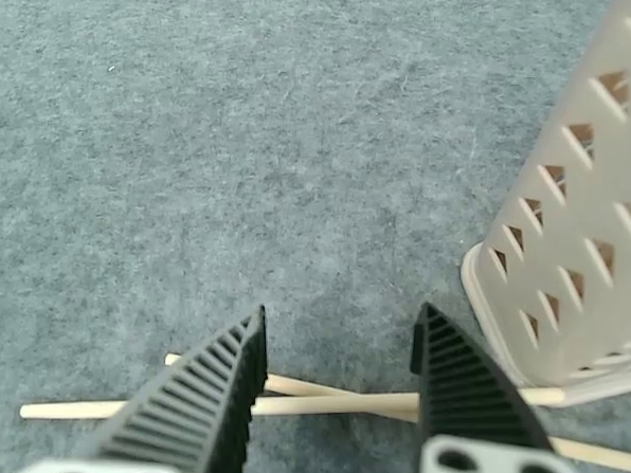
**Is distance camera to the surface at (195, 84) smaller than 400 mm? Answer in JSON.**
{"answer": true}

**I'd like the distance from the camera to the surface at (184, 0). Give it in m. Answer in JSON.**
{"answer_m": 0.249}

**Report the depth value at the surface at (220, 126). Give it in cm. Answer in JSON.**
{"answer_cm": 21.9}

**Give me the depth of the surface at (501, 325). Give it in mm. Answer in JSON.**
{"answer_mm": 176}

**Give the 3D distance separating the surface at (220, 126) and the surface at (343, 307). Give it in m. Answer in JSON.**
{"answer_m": 0.100}

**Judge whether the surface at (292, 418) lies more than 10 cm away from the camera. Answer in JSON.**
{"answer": true}

